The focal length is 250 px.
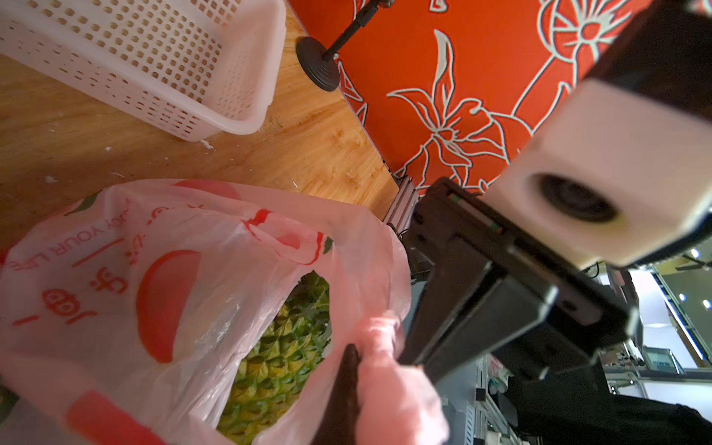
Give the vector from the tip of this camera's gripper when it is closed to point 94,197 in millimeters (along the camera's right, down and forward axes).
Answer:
(-238, -65, 127)

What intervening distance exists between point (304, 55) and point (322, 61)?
0.172ft

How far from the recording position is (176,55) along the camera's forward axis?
324 mm

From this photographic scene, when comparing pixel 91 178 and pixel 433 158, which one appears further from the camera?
pixel 433 158

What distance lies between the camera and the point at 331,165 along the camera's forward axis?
19.56 inches

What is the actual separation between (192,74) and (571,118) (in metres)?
0.42

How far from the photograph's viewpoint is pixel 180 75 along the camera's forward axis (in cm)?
32.1

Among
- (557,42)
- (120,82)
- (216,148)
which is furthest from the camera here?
(557,42)

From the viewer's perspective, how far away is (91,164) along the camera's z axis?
0.771ft

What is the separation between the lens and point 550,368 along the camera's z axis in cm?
12.3

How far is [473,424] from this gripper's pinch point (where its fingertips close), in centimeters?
72.4

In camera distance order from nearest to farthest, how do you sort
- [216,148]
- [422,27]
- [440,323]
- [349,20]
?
[440,323]
[216,148]
[422,27]
[349,20]

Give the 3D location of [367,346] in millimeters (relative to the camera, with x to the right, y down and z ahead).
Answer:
(4, 61, 124)

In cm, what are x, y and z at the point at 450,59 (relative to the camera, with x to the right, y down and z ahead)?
(19.9, -32.1, 55.0)

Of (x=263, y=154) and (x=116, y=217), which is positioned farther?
(x=263, y=154)

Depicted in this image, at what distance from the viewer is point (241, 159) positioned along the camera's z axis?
1.161ft

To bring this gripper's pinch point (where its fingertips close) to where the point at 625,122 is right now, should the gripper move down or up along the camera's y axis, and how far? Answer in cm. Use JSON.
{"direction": "up", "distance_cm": 7.0}

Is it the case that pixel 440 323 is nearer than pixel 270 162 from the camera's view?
Yes

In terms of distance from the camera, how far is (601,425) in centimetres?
105.9

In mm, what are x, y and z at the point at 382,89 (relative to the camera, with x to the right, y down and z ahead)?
(57, -303, 645)

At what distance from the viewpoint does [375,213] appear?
1.852 feet

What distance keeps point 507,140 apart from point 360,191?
0.37 metres

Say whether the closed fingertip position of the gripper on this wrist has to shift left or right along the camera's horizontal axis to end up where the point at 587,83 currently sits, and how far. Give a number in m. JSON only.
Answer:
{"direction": "right", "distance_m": 0.054}

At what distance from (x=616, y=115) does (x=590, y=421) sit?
5.340 ft

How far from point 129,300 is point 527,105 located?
0.71 meters

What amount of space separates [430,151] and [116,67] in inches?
24.40

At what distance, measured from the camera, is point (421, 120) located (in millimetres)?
644
